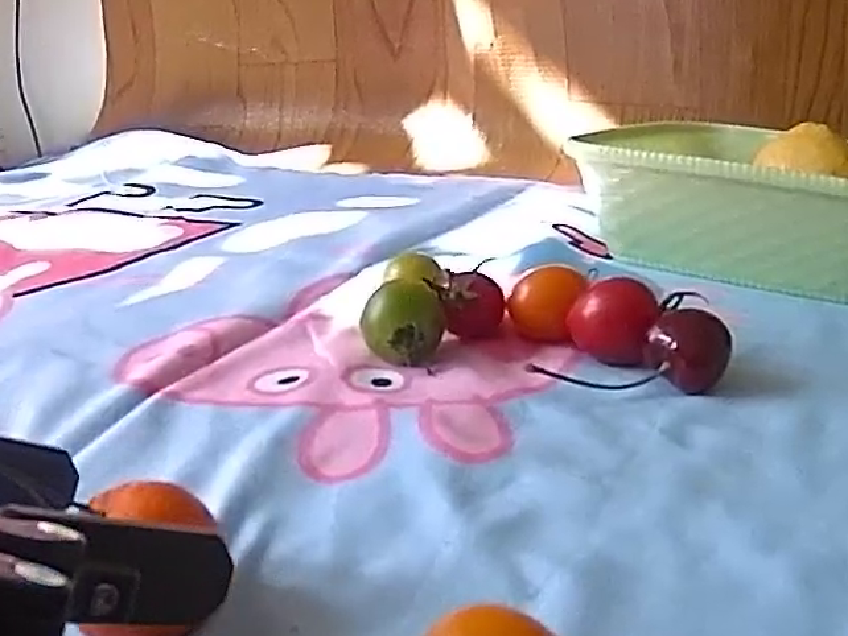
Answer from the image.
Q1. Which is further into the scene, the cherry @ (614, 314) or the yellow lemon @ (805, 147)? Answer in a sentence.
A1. Given the cherry @ (614, 314) and the yellow lemon @ (805, 147), the farther one from the lens is the yellow lemon.

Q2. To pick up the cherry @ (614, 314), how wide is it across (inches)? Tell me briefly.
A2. The cherry @ (614, 314) is roughly 1.1 inches across.

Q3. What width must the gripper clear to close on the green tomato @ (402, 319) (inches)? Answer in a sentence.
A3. To fit around the green tomato @ (402, 319), the fingers should spread 1.1 inches.

